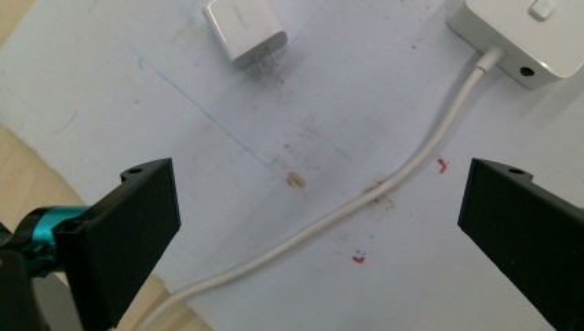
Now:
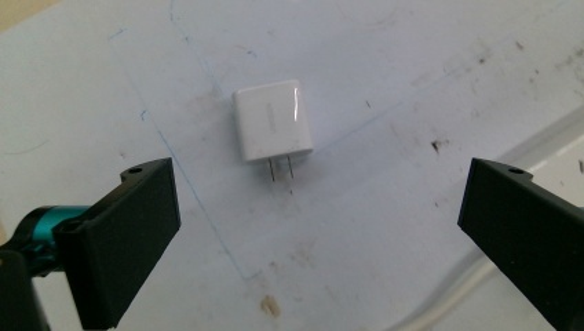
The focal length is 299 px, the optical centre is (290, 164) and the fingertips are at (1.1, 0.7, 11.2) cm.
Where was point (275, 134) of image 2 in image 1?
[248, 29]
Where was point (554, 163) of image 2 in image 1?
out of view
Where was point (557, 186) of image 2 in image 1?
out of view
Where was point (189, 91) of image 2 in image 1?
[169, 29]
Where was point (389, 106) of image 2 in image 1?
out of view
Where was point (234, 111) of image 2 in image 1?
[211, 28]
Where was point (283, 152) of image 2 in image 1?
[259, 42]
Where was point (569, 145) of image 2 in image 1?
out of view
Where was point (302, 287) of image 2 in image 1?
[317, 157]
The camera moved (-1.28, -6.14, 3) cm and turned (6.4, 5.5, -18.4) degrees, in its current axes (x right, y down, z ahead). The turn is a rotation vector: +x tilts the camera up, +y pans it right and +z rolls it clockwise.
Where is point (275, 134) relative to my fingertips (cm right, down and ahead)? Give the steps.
Same point in image 1: (248, 29)
Lens distortion: small
With the camera's turn undone = (248, 29) rotated by (-6.4, -5.5, 18.4) degrees = (260, 55)
Parallax in y = 55 - 134 = -79 px
Pixels from centre = 55 - 164 = -109 px
Depth = (focal length * move down - pixels from centre * move ahead) / parallax = (299 * (-6.14) - (-109) * 3) / (-79) = (-1835.86 - (-327)) / (-79) = -1508.86 / (-79) = 19.1 cm
Right of the camera = (x - centre x) * depth / focal length = (275 - 290) * 19.1 / 299 = -1.0 cm
Down from the camera = (y - centre y) * depth / focal length = (134 - 164) * 19.1 / 299 = -1.9 cm
From the fingertips = (right, down, depth) - fingertips = (-1.0, -1.9, 19.1) - (1.1, 0.7, 11.2) = (-2.1, -2.6, 7.9) cm
Between the fingers? no
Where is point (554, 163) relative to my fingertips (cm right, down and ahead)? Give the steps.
Same point in image 1: out of view, so can't triangulate
Estimated depth ~ 18.8 cm
Right of the camera ~ 16.8 cm
Down from the camera ~ -0.1 cm
From the fingertips = (right, down, depth) - fingertips = (16.8, -0.1, 18.8) - (1.1, 0.7, 11.2) = (15.7, -0.8, 7.6) cm
Between the fingers? no
